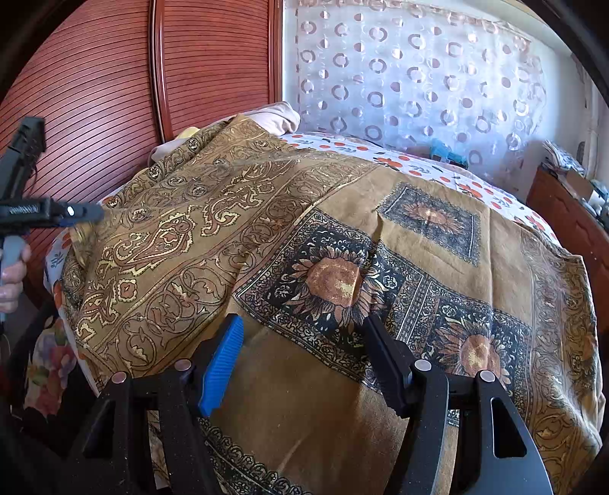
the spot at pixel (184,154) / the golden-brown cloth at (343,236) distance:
0.23 meters
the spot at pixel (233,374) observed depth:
0.10 meters
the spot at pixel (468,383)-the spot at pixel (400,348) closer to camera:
the spot at pixel (468,383)
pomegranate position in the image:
not visible
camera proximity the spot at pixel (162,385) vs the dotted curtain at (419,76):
the spot at pixel (162,385)
